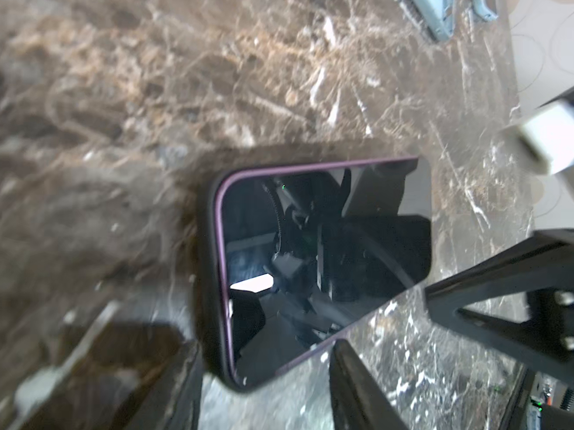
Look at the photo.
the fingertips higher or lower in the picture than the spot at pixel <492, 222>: lower
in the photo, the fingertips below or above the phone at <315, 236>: below
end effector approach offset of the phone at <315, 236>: 4.2 centimeters
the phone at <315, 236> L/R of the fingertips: right
